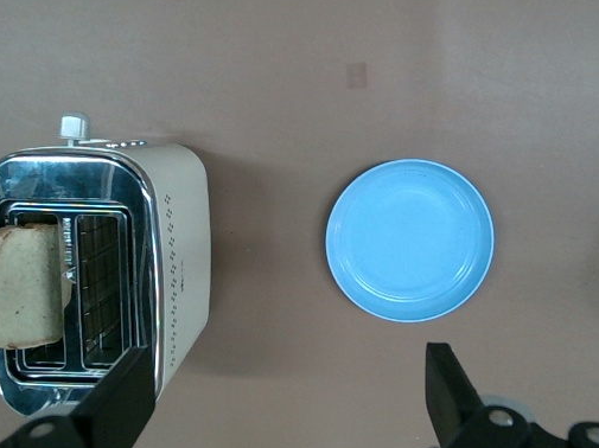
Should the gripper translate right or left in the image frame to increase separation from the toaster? right
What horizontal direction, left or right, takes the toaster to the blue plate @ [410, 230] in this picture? right
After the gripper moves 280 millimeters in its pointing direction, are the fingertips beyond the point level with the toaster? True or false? true
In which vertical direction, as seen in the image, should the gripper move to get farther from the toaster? down
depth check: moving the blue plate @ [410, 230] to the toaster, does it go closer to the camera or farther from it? closer
